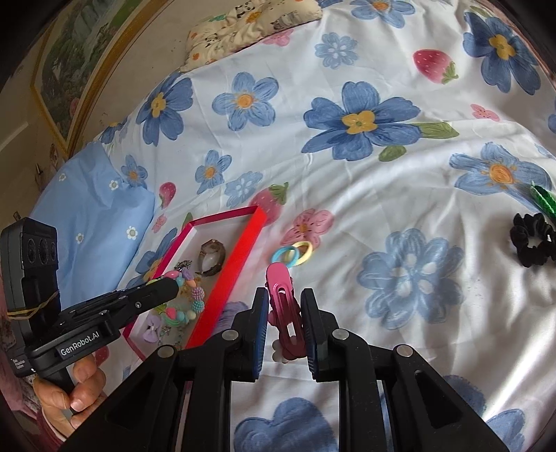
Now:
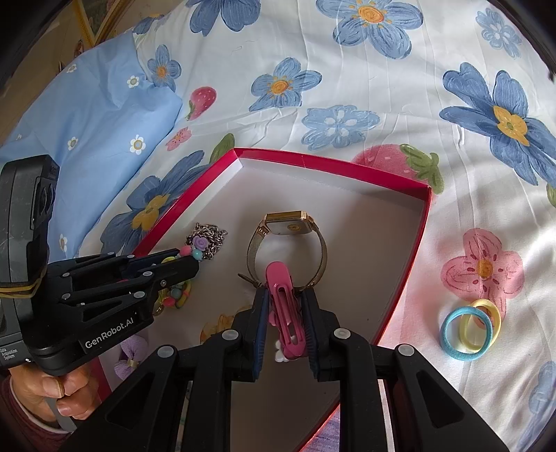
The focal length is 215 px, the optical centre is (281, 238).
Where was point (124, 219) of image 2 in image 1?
[137, 280]
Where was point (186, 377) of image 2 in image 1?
on the gripper
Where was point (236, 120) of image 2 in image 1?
[191, 202]
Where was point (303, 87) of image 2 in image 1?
[223, 169]
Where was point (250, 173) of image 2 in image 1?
[201, 233]
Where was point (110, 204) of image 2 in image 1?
[123, 275]
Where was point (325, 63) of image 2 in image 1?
[232, 146]
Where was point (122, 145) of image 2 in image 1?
[121, 235]
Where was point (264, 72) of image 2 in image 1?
[199, 164]
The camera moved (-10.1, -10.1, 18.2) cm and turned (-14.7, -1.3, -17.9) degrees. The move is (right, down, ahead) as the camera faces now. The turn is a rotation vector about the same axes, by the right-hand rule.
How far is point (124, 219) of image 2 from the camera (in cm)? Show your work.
In image 1: (137, 280)
Lens distortion: too large to triangulate
Depth by eye ≈ 30.5 cm
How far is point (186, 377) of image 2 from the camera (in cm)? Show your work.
In image 1: it moves with the camera, so can't triangulate
Depth by eye ≈ 6.2 cm
